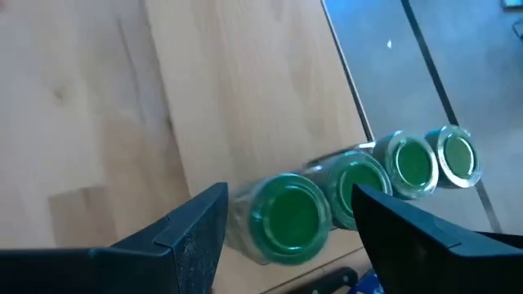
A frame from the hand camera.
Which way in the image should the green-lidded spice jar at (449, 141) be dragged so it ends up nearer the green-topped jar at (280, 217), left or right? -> left
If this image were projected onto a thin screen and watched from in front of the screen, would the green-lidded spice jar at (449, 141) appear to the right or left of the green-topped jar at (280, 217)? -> right
